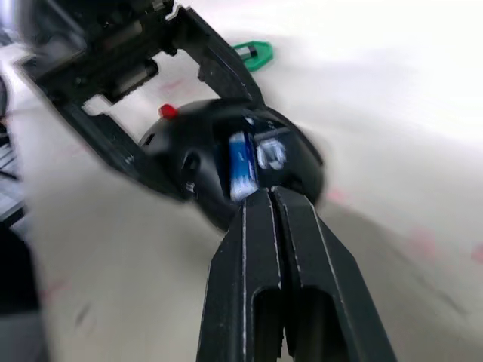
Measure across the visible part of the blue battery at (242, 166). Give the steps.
Real size ≈ 1.0 cm
Edge pixels: (230, 166), (254, 166)
Size in the image = 254 - 230 = 24 px
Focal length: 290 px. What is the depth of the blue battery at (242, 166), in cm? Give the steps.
Depth = focal length * real size / size in the image = 290 * 1.0 / 24 = 12.1 cm
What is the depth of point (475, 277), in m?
0.088
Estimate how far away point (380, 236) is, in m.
0.106
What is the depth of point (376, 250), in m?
0.103
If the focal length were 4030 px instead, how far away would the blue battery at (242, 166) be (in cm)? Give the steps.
Depth = focal length * real size / size in the image = 4030 * 1.0 / 24 = 167.9 cm
